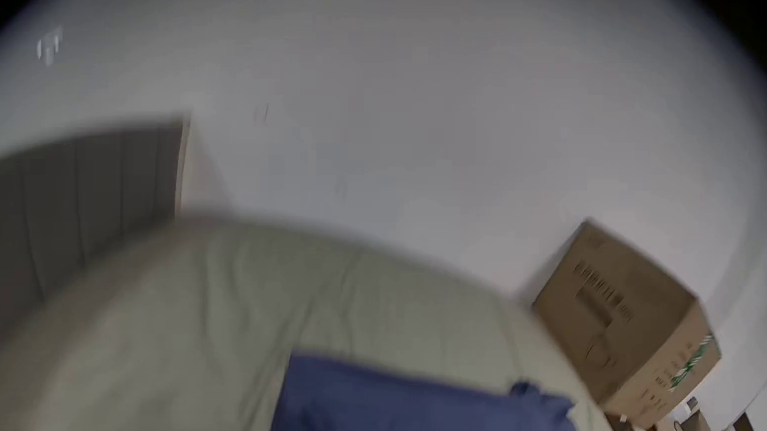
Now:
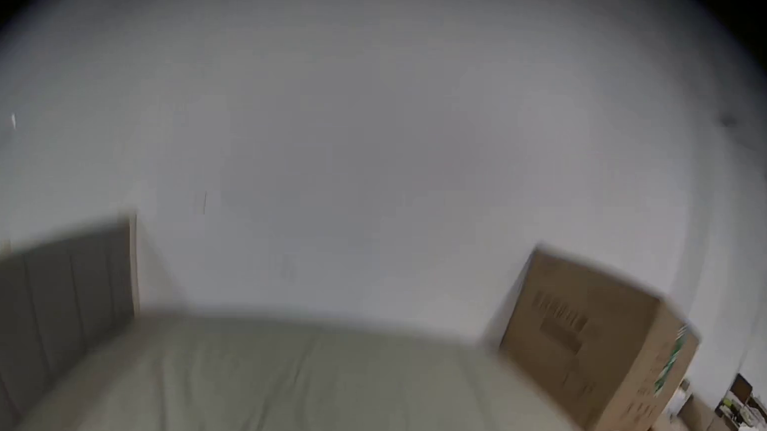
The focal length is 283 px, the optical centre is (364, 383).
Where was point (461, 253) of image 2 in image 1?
[514, 207]
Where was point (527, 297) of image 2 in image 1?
[568, 265]
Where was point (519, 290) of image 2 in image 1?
[561, 257]
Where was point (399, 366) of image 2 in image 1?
[439, 297]
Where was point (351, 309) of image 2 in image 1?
[396, 237]
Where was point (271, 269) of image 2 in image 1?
[323, 184]
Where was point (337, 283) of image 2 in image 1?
[387, 209]
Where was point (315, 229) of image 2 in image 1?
[374, 153]
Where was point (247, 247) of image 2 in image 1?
[302, 159]
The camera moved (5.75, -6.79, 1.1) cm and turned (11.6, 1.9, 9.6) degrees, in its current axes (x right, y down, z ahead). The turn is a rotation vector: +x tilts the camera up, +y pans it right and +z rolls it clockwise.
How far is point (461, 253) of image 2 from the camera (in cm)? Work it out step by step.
In image 1: (514, 207)
Lens distortion: too large to triangulate
Depth ≈ 94.1 cm
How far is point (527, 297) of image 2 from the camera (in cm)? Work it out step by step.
In image 1: (568, 265)
Lens distortion: too large to triangulate
Depth ≈ 100.6 cm
